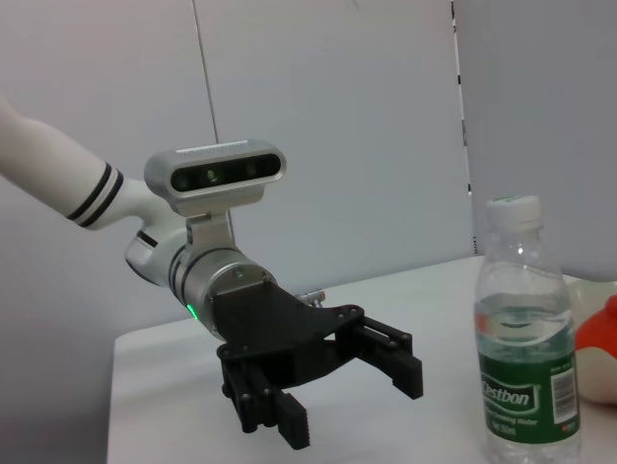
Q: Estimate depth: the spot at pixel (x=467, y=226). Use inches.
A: about 39.9 inches
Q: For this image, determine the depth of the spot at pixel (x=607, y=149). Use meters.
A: about 0.728 meters
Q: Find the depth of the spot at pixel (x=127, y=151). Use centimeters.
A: about 83.4 centimeters
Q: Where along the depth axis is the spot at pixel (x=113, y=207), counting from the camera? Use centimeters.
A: about 57.0 centimeters
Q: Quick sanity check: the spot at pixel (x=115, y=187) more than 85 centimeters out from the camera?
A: no
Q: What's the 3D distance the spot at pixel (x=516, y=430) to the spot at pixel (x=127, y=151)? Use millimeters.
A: about 644 millimeters
